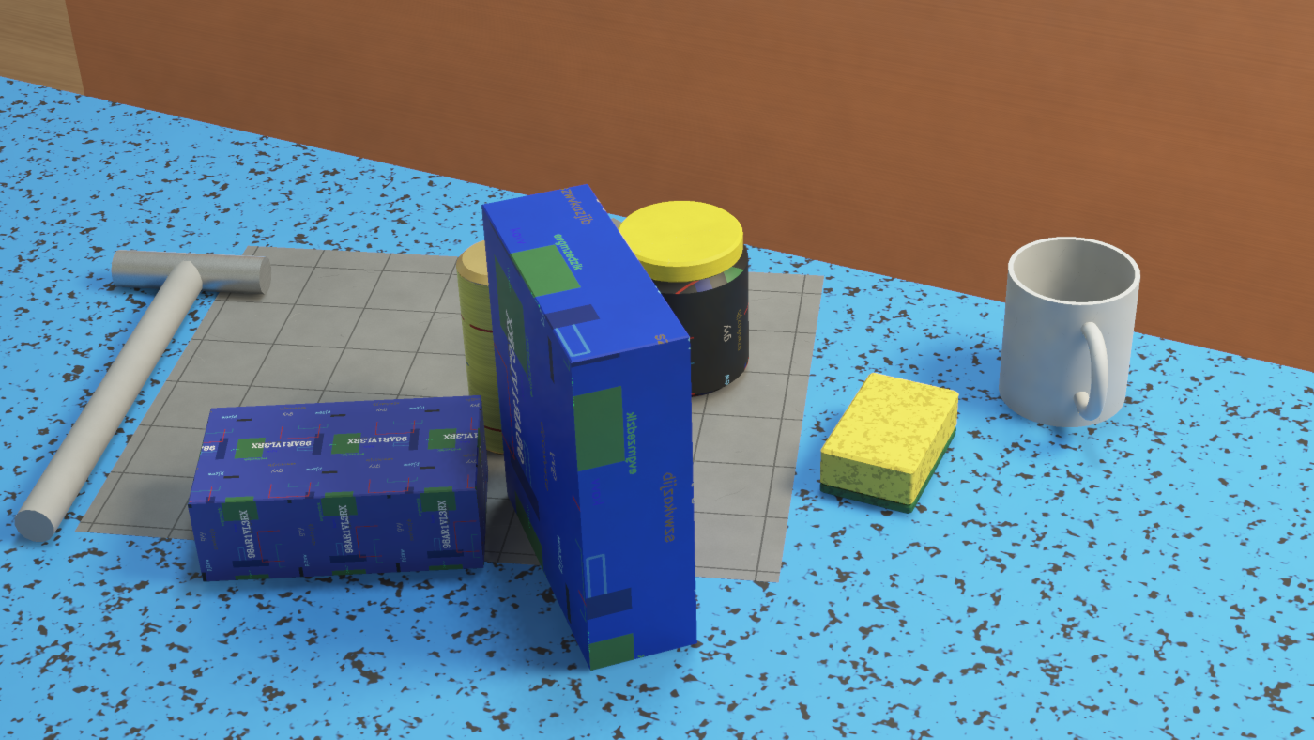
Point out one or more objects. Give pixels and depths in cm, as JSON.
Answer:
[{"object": "jar", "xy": [698, 282], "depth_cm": 128.1}, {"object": "mug", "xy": [1068, 340], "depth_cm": 125.5}]

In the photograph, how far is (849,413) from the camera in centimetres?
125.5

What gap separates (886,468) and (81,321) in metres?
0.595

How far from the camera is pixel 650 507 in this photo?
42.05 inches

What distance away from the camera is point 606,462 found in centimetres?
104.2

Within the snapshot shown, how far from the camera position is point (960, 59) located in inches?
64.95

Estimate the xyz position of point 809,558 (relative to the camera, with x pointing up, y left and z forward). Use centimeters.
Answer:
(-11.1, -9.0, 119.2)

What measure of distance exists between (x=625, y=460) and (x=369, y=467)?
0.203 metres

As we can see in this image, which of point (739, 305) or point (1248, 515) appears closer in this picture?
point (1248, 515)

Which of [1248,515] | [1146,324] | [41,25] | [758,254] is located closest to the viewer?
[1248,515]

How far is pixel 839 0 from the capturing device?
5.484ft

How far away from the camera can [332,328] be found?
4.637 ft

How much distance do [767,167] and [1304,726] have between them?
84.9cm

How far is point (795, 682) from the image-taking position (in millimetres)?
1106

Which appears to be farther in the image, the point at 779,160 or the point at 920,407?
the point at 779,160

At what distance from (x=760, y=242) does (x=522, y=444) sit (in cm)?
71.1

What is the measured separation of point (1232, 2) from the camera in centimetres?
152.1

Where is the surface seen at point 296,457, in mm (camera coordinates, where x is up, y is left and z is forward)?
(-52, 212, 1189)
